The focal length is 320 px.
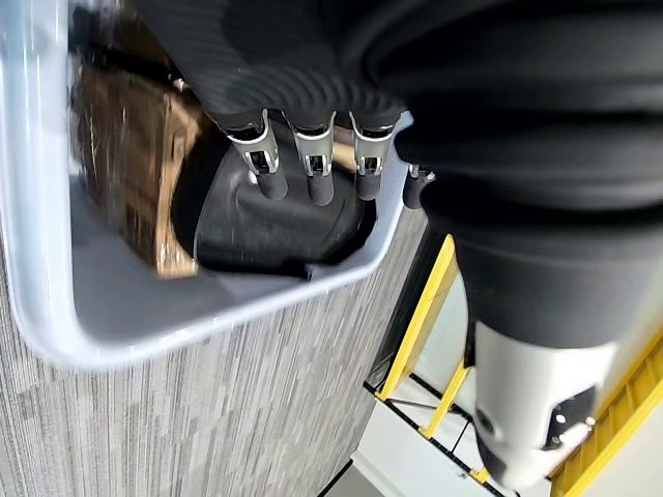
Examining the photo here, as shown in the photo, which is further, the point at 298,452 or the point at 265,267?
the point at 298,452

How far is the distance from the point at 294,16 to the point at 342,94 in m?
0.024

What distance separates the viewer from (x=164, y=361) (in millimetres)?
690

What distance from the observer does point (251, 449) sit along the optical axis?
3.691 feet

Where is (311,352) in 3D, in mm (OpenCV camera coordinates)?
(-97, 305, 1155)

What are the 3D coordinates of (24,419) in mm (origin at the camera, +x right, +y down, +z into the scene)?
(-508, 247, 519)

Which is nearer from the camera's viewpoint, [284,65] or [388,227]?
[284,65]

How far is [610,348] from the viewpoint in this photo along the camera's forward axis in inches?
2.38

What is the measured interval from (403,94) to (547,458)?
8.4cm

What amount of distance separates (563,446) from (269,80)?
10.9 cm

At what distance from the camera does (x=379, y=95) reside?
0.079m

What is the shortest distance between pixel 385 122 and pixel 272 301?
0.669 feet

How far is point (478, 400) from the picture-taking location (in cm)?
7.9

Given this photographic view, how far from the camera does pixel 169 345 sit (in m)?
0.214

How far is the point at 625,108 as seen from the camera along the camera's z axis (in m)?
0.042

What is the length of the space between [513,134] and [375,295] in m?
1.320

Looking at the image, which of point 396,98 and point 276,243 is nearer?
point 396,98

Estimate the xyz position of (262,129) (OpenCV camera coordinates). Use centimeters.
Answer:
(-2.9, -5.3, 12.5)

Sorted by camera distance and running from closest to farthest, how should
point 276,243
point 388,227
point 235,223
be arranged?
point 235,223 → point 276,243 → point 388,227

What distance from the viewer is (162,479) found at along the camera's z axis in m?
0.851

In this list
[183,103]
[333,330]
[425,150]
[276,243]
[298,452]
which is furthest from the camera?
[298,452]

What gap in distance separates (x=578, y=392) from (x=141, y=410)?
84.0 cm

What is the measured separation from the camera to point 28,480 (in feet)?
1.867
